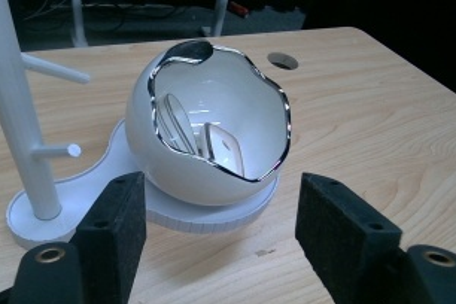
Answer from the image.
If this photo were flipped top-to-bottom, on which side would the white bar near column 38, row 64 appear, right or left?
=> left
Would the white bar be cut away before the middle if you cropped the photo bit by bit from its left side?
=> yes
